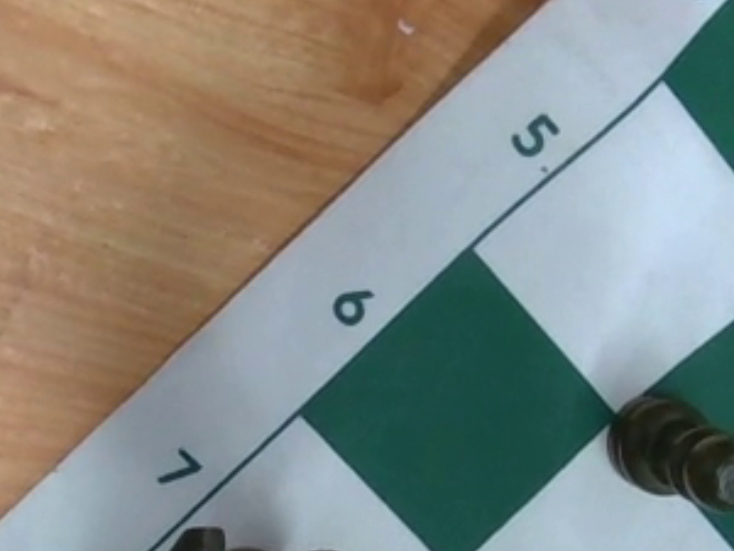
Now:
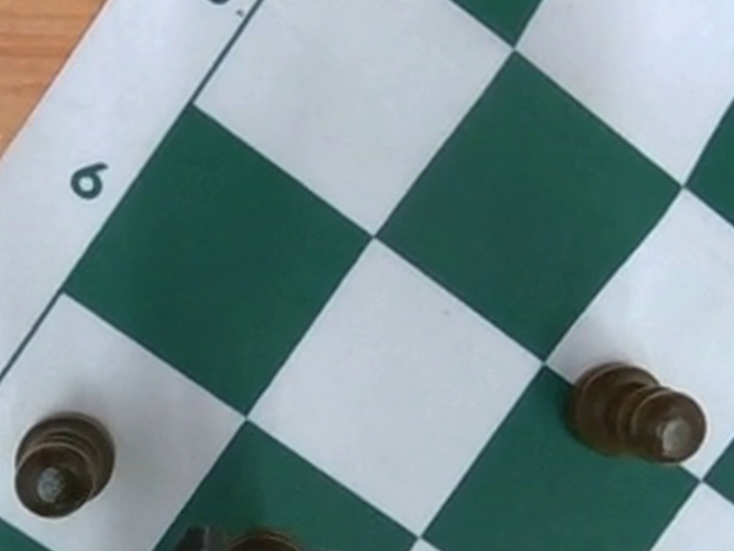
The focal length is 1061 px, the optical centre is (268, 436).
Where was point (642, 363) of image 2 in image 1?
out of view
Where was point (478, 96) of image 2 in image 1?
out of view
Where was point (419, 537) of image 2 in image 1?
out of view
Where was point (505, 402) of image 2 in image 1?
out of view
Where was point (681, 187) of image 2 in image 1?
out of view
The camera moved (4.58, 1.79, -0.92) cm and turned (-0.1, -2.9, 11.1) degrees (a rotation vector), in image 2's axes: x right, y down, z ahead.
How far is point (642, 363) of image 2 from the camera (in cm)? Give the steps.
Same point in image 1: out of view, so can't triangulate
Depth ≈ 18.4 cm
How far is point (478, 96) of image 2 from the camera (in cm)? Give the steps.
Same point in image 1: out of view, so can't triangulate
Depth ≈ 17.4 cm
